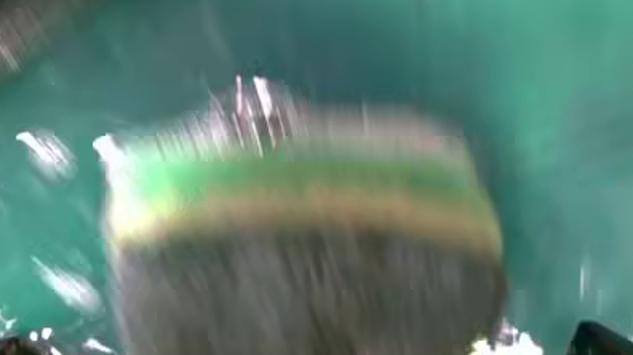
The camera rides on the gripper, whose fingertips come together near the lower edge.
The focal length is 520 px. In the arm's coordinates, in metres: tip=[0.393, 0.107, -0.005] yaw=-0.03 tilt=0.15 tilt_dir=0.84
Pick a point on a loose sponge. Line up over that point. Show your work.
Loose sponge: at (302, 248)
Going straight down, the gripper lands at: (302, 334)
Error right in the image ≈ -0.001 m
Error up in the image ≈ 0.018 m
Image right, in the arm's axes = (cos(yaw), sin(yaw)) = (cos(-0.03), sin(-0.03)) = (1.000, -0.030)
Image up, in the arm's axes = (-sin(yaw), cos(yaw)) = (0.030, 1.000)
Move = error right * image right + error up * image up = -0.001 * (1.000, -0.030) + 0.018 * (0.030, 1.000) = (0.000, 0.018) m
Goal = tip + move = (0.393, 0.107) + (0.000, 0.018) = (0.393, 0.125) m
Distance to move = sqrt(0.000^2 + 0.018^2) = 0.018 m
Lined up before moving (within 0.02 m)? 0.018 < 0.02, so yes
